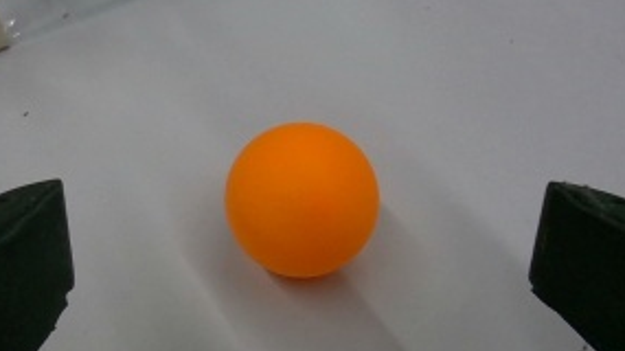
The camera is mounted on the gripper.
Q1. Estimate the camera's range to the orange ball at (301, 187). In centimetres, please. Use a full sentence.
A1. The orange ball at (301, 187) has a depth from the camera of 11.0 cm.

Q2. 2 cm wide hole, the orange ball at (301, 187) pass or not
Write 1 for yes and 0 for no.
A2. 0

